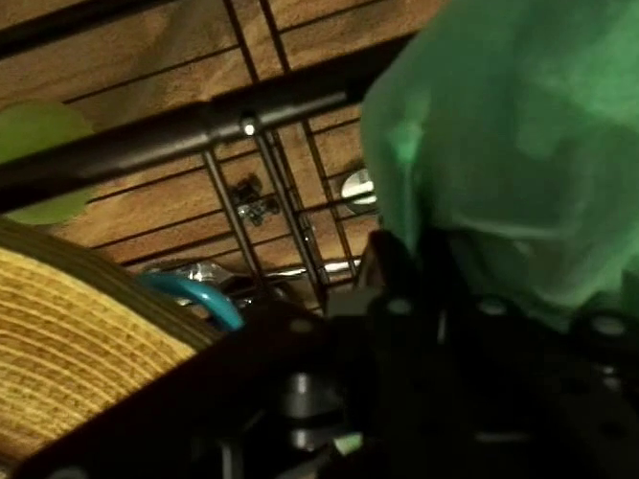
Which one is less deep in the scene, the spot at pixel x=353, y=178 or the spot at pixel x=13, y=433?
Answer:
spot at pixel x=13, y=433
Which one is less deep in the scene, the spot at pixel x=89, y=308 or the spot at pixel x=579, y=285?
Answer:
spot at pixel x=579, y=285
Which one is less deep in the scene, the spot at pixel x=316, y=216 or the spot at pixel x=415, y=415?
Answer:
spot at pixel x=415, y=415
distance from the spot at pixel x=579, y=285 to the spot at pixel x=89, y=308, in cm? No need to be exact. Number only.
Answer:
14
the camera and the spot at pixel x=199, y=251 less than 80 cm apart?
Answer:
yes
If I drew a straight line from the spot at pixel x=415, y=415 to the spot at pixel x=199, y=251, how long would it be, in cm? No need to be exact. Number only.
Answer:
50
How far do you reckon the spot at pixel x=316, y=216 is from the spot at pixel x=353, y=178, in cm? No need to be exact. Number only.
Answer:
5
